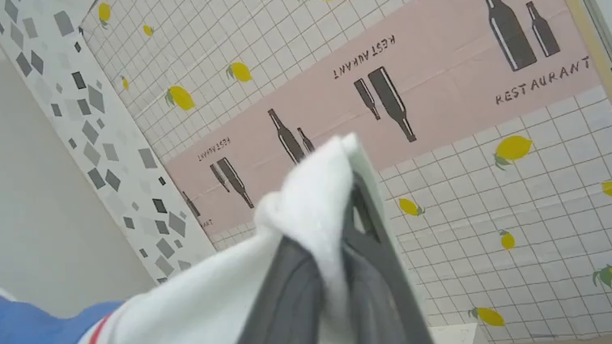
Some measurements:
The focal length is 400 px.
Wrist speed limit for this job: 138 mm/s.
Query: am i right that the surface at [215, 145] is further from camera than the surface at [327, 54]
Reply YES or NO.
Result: YES
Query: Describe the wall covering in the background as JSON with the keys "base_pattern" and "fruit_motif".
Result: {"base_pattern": "white tile grid", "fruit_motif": "lemons"}
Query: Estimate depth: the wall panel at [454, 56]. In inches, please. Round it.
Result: 31 inches.
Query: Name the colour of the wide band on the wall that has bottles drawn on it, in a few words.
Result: Pale pink
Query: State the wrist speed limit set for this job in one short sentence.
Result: The wrist speed limit is 138 mm/s.
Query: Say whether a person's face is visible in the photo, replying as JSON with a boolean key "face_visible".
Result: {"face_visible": false}
